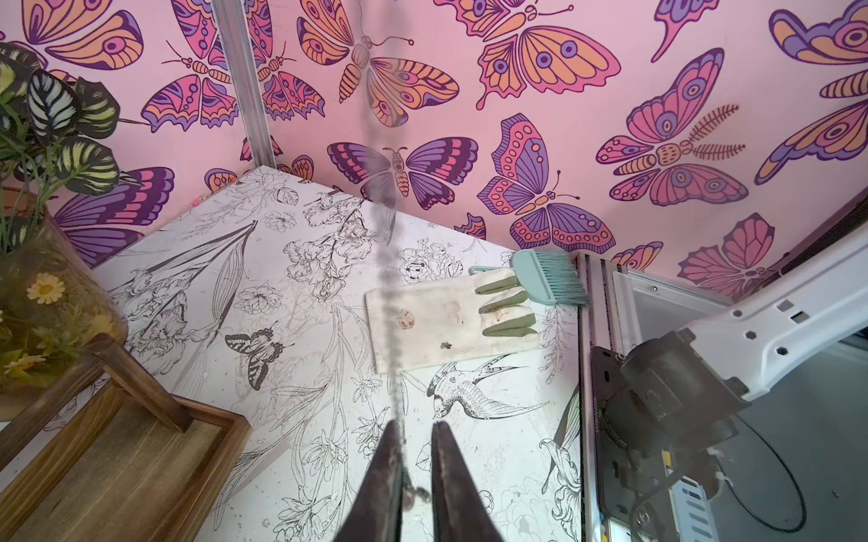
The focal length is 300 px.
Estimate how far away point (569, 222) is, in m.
0.566
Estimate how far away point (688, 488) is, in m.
0.335
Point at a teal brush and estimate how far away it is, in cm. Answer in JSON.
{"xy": [547, 273], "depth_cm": 53.8}
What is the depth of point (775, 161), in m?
0.410
